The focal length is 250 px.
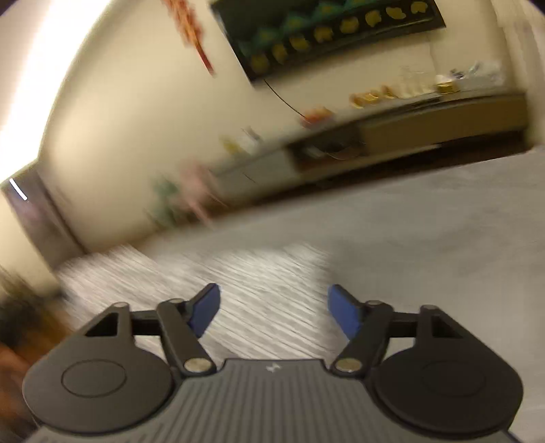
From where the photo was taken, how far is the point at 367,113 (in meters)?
1.243

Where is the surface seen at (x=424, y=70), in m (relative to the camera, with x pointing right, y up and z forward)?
(0.927, 1.023, 1.142)

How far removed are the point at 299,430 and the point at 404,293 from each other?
0.824ft

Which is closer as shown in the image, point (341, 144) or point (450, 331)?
point (450, 331)

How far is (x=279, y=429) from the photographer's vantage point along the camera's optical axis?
39 millimetres

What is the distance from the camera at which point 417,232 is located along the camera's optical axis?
30.7 centimetres

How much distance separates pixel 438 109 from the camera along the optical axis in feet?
3.447

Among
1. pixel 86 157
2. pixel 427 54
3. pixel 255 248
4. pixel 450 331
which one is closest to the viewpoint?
pixel 450 331

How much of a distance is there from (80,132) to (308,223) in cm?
345.5

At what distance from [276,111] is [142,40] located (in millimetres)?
1442

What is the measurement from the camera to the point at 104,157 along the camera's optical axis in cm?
250.6

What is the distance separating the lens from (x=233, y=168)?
175.3 centimetres

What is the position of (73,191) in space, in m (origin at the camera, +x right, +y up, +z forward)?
(-3.358, 0.709, 3.199)

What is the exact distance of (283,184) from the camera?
1.730 meters

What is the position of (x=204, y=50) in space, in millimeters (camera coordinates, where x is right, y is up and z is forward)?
(-547, 1409, 1536)

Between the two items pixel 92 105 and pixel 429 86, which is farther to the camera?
pixel 92 105

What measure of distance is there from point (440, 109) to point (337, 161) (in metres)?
0.710

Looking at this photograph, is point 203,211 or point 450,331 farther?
point 203,211

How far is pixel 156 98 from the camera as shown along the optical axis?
1.887 metres

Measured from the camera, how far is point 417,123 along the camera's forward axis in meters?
1.154

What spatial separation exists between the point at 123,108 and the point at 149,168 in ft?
2.411

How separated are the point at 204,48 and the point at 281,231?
185.3cm

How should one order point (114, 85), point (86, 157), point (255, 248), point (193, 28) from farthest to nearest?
point (86, 157) > point (114, 85) > point (193, 28) > point (255, 248)
